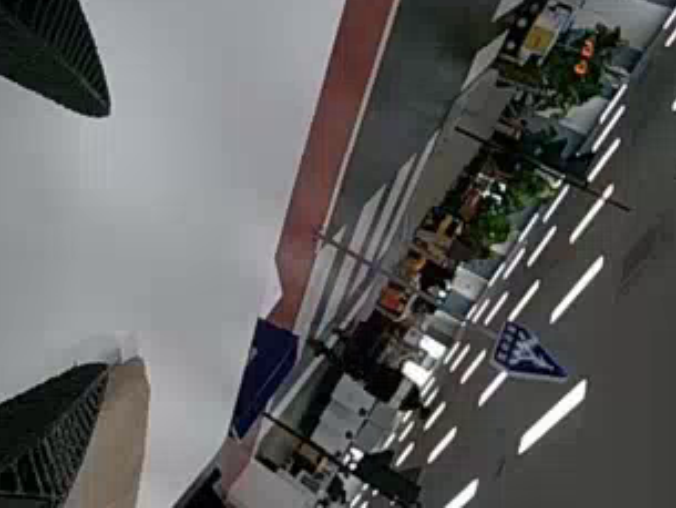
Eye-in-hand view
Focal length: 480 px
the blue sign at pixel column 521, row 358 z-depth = 3.22 m
